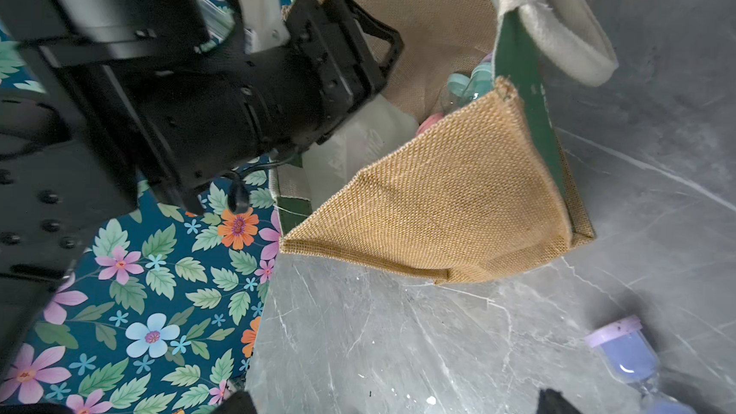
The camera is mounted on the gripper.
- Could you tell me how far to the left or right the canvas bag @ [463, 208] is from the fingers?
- 0.055m right, approximately.
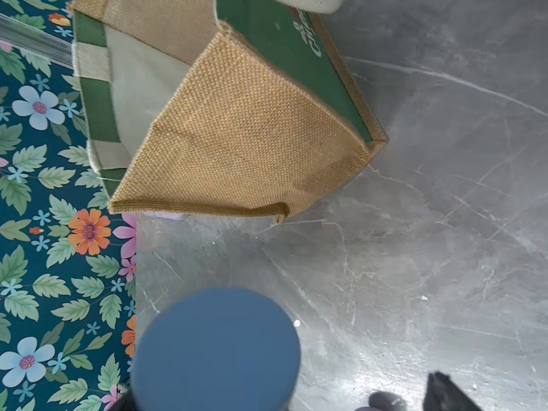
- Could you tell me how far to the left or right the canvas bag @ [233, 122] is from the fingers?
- 0.044m left, approximately.
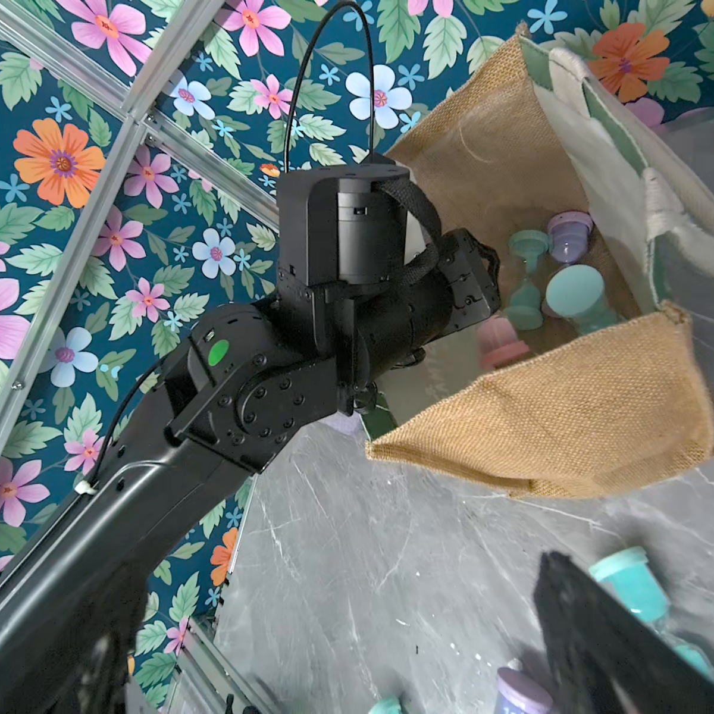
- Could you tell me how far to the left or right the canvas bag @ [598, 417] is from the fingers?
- 0.168m right, approximately.
